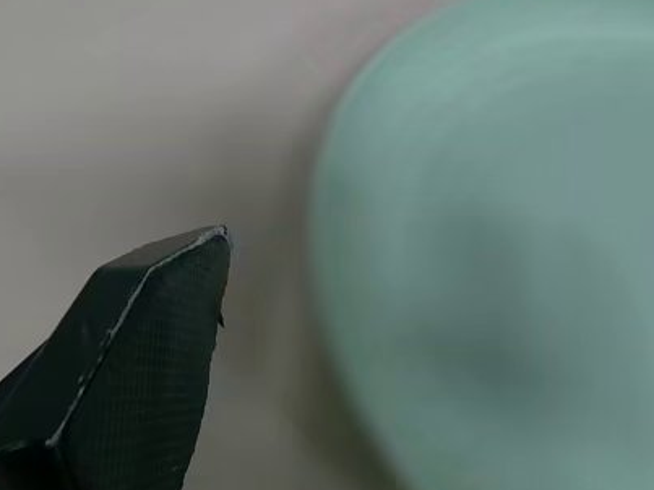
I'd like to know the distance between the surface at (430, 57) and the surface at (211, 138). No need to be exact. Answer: About 3 inches apart.
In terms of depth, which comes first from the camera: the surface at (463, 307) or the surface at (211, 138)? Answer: The surface at (463, 307) is nearer.
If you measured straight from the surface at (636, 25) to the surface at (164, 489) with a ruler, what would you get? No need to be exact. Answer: The distance is about 8 inches.
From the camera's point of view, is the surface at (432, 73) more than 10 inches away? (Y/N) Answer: N.
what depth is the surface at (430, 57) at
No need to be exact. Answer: It's about 7 inches away.
